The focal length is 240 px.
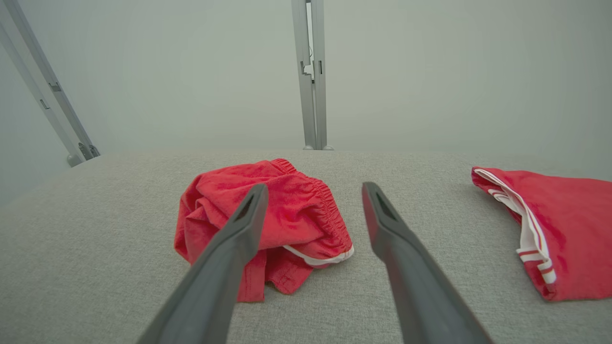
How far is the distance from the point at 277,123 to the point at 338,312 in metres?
0.66

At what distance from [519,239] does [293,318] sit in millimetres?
254

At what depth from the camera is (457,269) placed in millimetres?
225

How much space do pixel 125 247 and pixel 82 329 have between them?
0.09 meters

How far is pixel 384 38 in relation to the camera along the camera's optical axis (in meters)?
0.60

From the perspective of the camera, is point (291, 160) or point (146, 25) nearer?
point (291, 160)

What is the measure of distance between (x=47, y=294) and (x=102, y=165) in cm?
35.2

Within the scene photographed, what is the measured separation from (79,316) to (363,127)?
27.90 inches

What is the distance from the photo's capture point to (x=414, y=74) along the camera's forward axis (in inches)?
24.65

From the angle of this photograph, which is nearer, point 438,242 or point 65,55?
point 438,242

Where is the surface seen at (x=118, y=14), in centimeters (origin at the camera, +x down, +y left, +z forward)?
(-48.8, 58.0, 70.2)

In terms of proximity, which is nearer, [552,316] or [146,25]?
[552,316]

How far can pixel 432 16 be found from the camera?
0.55 m

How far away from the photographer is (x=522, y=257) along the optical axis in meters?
0.22

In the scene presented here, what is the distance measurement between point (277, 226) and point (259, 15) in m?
0.65

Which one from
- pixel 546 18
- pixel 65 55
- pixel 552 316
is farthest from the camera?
pixel 65 55

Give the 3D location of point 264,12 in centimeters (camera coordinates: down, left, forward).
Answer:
(-42.5, 10.8, 62.5)

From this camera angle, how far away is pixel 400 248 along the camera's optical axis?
74 millimetres

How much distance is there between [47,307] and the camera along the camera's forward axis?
0.23 meters

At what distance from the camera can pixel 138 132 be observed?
0.93 m

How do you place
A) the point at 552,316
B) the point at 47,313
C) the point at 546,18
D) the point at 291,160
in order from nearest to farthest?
1. the point at 552,316
2. the point at 47,313
3. the point at 291,160
4. the point at 546,18

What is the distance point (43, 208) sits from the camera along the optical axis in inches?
14.78

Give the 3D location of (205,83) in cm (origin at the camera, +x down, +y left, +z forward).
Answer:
(-28.3, 32.4, 76.5)
